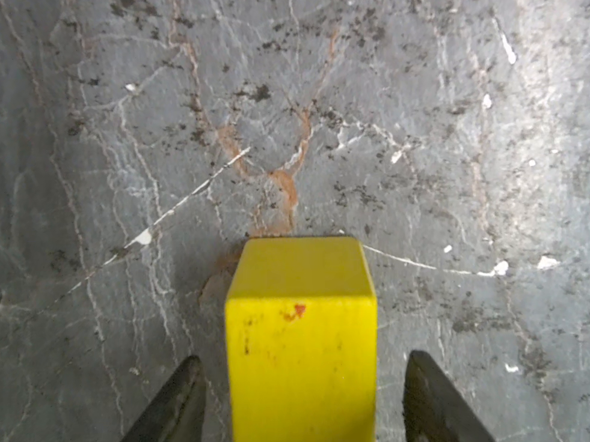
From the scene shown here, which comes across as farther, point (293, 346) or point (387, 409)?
point (387, 409)

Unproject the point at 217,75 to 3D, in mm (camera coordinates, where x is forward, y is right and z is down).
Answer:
(93, -19, -33)

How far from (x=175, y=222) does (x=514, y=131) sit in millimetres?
87

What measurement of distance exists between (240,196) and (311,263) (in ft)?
0.082

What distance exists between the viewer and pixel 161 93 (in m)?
0.094

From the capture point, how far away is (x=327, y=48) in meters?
0.090

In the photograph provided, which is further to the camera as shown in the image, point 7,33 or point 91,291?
point 91,291

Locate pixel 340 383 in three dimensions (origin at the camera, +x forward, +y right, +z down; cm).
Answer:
(8.4, 0.9, 2.9)

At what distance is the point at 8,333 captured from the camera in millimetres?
116

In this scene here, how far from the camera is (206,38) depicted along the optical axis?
0.295ft

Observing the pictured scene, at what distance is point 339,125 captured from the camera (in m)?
0.096

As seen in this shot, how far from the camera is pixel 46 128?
9.7 cm

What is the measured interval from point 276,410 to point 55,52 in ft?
0.293

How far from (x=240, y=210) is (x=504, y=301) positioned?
0.074 meters

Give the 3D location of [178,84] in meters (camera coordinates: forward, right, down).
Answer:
(0.093, -0.028, -0.031)

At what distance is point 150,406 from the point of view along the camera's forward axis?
82mm

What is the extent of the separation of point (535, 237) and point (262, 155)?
0.240 feet

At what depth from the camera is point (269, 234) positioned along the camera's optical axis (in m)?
0.105

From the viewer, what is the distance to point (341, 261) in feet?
0.301

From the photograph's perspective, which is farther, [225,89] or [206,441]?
[206,441]

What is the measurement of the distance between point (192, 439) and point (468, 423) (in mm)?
55
